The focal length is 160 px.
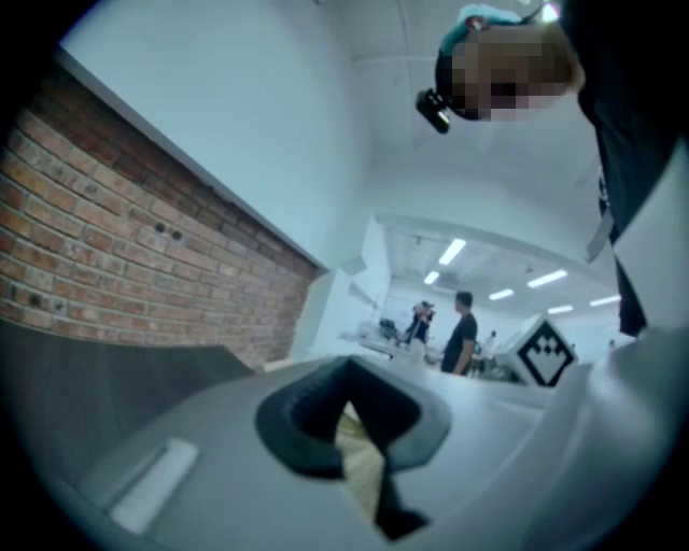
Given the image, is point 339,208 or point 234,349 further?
point 339,208

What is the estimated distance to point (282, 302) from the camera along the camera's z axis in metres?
1.086

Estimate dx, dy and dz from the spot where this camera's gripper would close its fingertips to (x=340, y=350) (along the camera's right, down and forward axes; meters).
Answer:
(-0.059, 0.610, 1.268)

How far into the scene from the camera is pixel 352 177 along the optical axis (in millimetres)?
1328

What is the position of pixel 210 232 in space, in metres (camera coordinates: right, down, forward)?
(-0.563, -0.182, 0.542)

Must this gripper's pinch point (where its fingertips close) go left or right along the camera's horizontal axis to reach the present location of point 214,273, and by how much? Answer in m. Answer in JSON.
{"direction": "left", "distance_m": 0.590}

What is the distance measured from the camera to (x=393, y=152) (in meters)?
1.671

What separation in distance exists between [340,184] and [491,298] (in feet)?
21.144

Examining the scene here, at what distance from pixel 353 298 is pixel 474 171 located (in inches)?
95.90

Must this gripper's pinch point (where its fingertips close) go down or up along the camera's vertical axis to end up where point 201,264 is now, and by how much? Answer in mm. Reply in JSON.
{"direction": "up", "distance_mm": 106}

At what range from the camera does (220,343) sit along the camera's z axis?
0.665 m

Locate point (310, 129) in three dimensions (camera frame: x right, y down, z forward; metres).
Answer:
(-0.200, -0.826, 0.708)

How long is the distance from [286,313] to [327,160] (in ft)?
3.689

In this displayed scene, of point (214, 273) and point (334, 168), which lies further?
point (334, 168)

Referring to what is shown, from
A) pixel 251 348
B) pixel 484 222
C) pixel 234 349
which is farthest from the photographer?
pixel 484 222

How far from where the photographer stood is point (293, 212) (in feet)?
2.629

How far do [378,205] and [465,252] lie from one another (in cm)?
305.9

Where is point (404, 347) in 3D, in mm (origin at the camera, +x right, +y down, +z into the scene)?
(947, 1155, 2442)

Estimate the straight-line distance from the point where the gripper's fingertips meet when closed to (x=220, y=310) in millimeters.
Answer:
824

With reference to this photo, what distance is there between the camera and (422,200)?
141.0 cm

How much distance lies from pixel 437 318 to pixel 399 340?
3752 mm

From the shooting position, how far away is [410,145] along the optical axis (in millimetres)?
1537

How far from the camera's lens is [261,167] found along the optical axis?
1.790 ft

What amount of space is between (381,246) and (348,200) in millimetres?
2057

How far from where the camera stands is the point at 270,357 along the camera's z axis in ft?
3.465

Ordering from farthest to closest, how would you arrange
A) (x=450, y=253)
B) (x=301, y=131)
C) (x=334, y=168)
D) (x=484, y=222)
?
(x=450, y=253), (x=484, y=222), (x=334, y=168), (x=301, y=131)

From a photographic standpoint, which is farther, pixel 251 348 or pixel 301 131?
pixel 251 348
